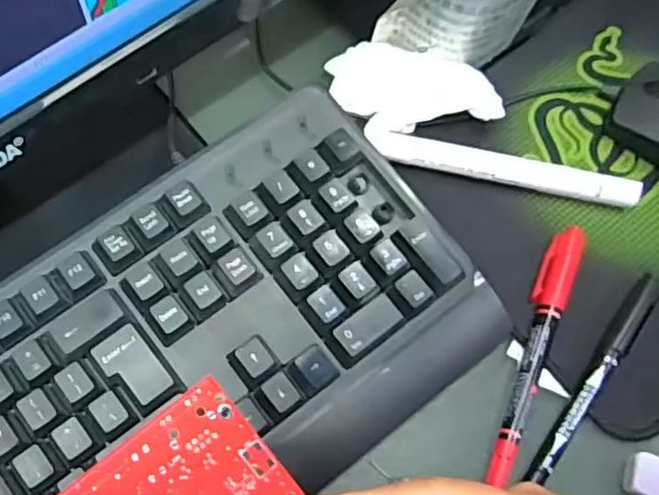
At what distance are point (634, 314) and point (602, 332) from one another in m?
0.017

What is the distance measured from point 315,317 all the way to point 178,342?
0.064 m

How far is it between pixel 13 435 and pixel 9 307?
2.18 inches

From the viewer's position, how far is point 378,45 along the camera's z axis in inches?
14.67

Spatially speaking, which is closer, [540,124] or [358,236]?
[358,236]

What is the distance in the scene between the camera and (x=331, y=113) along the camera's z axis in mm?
333

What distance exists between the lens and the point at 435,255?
0.320 meters

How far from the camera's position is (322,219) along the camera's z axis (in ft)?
1.021

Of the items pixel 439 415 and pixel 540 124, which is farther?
pixel 540 124

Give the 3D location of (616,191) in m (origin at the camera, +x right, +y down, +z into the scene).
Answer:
(0.140, -0.026, 0.367)

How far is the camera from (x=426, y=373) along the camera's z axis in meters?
0.316

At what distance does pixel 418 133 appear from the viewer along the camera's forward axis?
1.235 ft

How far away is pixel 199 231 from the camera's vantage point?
29.6cm

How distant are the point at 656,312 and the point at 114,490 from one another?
273 millimetres

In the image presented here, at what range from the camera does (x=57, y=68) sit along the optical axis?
0.256 meters

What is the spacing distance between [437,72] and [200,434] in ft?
0.798

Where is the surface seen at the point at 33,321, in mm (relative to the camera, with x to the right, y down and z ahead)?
(-131, 33, 266)

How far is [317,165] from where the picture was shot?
319 mm

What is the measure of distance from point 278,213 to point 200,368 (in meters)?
0.081

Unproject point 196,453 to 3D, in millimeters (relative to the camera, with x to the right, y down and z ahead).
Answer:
(-44, 68, 204)
